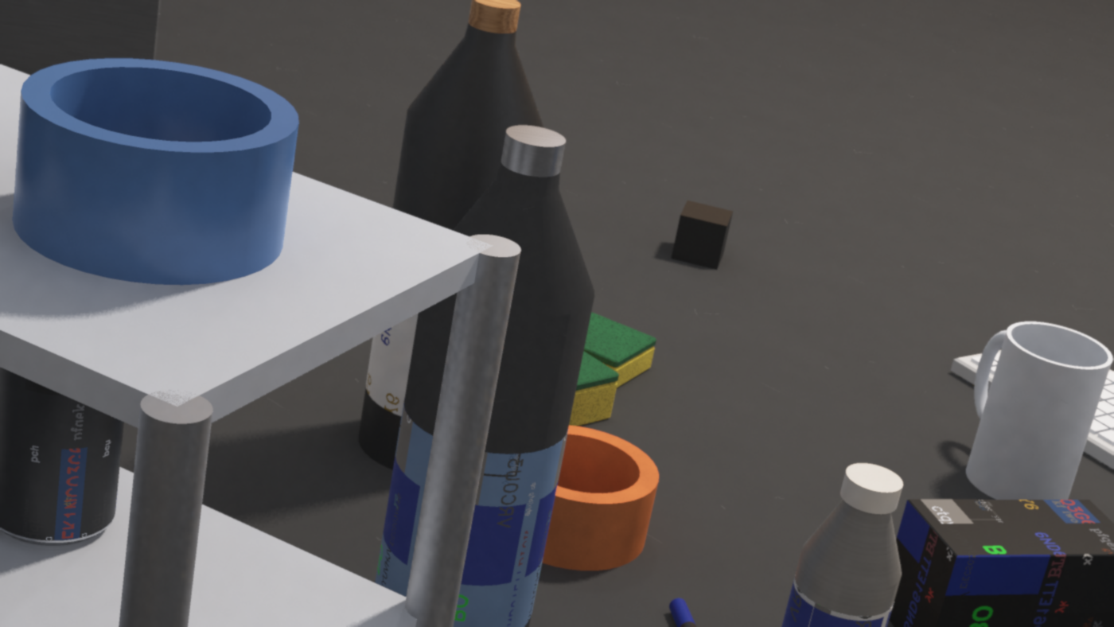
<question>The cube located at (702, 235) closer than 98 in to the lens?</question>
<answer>yes</answer>
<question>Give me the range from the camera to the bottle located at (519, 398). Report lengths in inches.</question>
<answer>approximately 38.2 in</answer>
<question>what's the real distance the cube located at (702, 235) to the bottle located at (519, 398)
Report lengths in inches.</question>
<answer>approximately 29.2 in</answer>
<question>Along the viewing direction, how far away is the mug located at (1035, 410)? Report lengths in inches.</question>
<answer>approximately 53.1 in</answer>
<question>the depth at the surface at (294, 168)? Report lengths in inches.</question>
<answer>approximately 68.7 in</answer>
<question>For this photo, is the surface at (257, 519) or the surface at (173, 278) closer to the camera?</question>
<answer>the surface at (173, 278)</answer>
